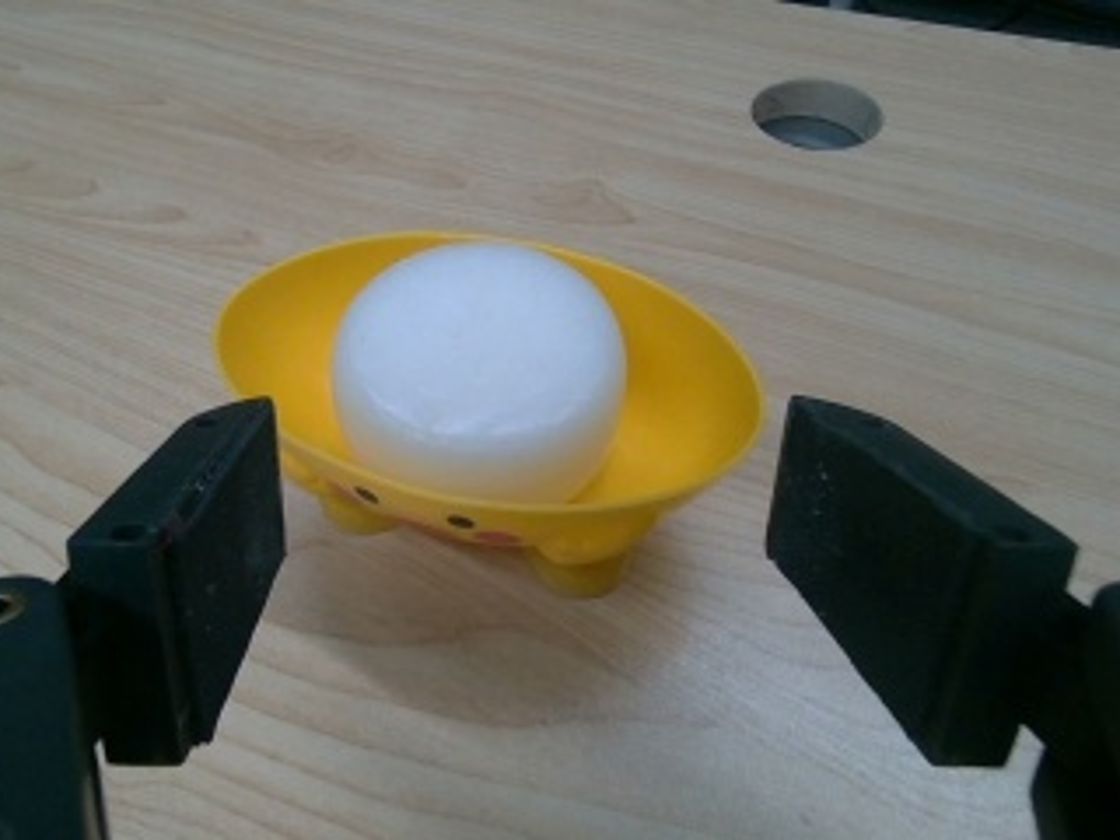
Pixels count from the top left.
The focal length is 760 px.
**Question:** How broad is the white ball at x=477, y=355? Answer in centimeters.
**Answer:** 6.2 cm

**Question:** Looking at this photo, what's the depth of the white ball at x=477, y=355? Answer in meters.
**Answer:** 0.161 m

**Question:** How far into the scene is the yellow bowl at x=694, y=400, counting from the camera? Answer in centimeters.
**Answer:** 17.5 cm

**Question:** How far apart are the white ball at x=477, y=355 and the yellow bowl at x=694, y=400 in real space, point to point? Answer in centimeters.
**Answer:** 5.3 cm

